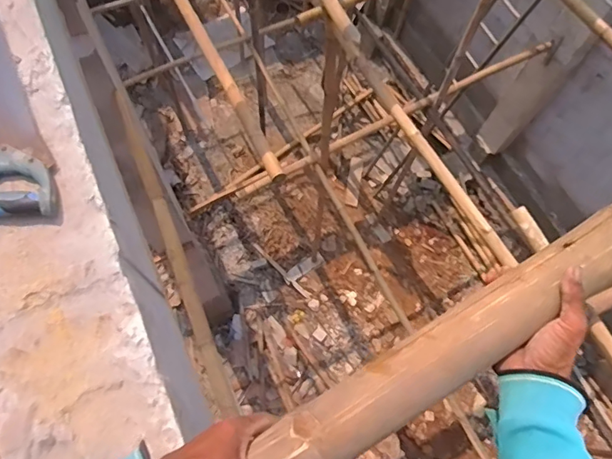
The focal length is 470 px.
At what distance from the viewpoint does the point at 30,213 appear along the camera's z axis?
665 millimetres

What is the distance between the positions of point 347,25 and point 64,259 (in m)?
1.796

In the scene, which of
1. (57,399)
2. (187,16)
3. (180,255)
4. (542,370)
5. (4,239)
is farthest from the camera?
(187,16)

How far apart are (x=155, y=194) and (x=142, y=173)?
9.1 cm

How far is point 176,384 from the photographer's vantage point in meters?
0.671

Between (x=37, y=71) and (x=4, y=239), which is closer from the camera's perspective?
(x=4, y=239)

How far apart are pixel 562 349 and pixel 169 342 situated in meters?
0.535

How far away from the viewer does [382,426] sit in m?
0.462

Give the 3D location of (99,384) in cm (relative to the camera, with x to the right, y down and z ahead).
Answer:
(-26.7, 19.9, 60.5)

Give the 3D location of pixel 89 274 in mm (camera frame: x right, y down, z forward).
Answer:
(-305, 62, 652)

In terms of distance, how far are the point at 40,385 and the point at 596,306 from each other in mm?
1710

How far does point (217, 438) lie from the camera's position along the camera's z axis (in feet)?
1.421

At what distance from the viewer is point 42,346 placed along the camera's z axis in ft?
2.022

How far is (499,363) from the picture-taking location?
0.510 meters

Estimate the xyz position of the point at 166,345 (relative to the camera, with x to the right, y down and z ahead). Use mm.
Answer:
(-212, 176, 716)

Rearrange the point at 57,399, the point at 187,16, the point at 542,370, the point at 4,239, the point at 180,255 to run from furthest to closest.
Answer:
the point at 187,16 → the point at 180,255 → the point at 4,239 → the point at 57,399 → the point at 542,370

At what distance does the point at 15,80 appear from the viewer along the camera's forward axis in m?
0.777

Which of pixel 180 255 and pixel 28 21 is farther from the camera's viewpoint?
pixel 180 255

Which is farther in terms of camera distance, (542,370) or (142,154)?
(142,154)

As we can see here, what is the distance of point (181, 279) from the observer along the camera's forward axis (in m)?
1.635

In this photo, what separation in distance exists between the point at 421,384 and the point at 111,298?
0.428 metres

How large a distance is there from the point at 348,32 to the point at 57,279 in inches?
69.14

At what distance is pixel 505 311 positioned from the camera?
19.31 inches
